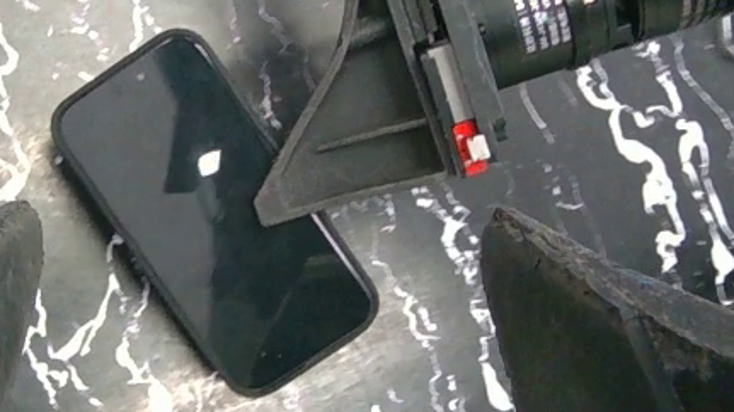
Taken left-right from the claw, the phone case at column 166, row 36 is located 48mm to the left.
